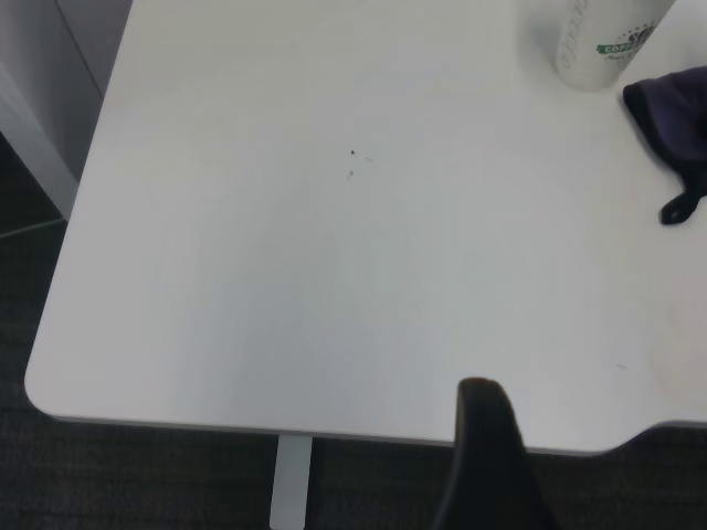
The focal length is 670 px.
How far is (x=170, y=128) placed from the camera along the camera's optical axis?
579mm

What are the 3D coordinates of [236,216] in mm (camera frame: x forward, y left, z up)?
(542, 99, 45)

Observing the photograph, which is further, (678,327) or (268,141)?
(268,141)

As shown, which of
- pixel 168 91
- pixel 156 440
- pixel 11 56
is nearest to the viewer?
pixel 11 56

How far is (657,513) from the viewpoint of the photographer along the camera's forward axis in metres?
1.231

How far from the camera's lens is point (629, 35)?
53.6 centimetres

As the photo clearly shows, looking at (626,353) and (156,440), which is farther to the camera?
(156,440)

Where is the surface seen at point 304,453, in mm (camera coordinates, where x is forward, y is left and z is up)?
(1265, 106, -337)

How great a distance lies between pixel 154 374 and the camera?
48.4 cm

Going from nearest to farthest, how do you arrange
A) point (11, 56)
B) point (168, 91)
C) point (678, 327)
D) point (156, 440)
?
point (678, 327)
point (11, 56)
point (168, 91)
point (156, 440)

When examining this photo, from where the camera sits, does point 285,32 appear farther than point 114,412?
Yes

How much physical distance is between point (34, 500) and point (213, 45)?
100.3 cm

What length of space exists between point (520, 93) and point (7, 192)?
1.362m

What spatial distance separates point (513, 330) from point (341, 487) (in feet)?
2.779

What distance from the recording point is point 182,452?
128.2 cm

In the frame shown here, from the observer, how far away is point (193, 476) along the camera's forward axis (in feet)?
4.145

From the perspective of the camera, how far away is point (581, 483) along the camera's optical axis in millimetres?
1254

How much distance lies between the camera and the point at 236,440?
4.240ft

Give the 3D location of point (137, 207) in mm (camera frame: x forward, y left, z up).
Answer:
(545, 179, 53)

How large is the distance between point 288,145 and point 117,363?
0.734 ft

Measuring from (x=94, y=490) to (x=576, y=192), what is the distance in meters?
1.074

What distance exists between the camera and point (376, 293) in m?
0.513

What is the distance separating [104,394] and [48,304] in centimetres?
8.7
